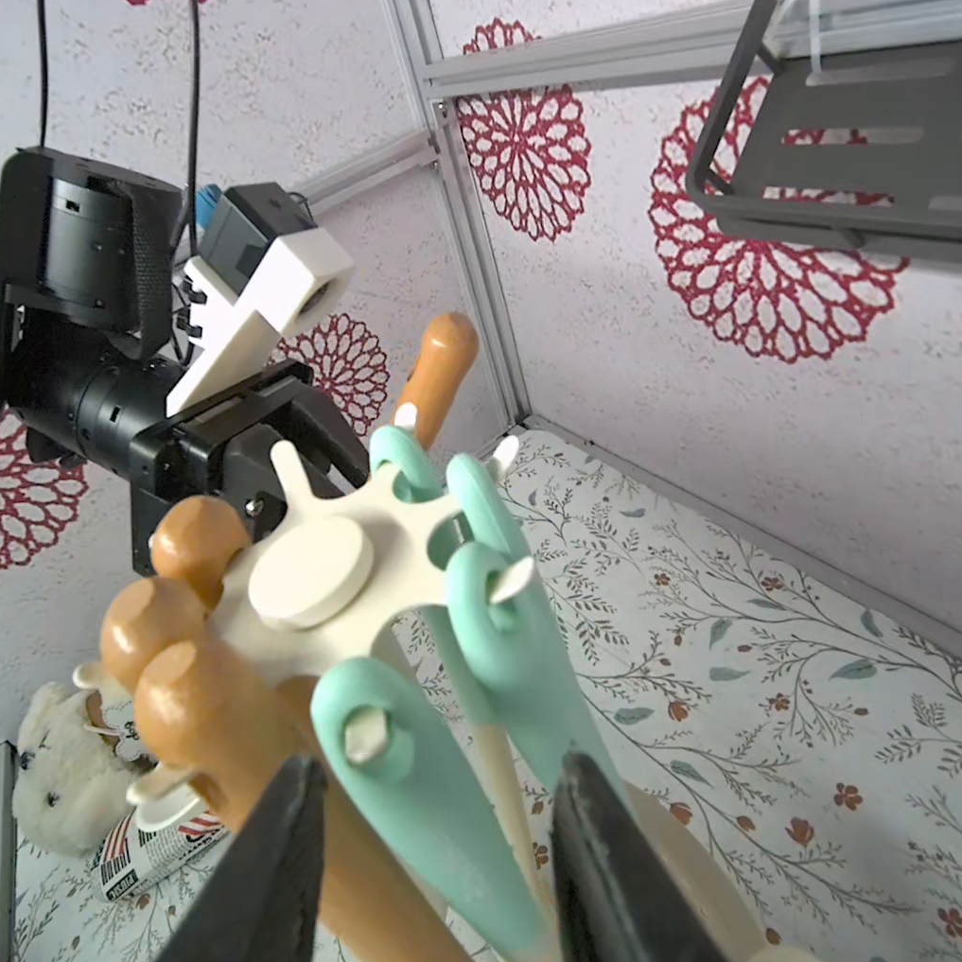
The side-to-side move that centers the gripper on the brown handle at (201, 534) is 2 in left.
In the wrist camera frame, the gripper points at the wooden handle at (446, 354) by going up.
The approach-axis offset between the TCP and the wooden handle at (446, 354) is 5 in.
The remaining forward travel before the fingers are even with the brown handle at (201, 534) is 2 in.
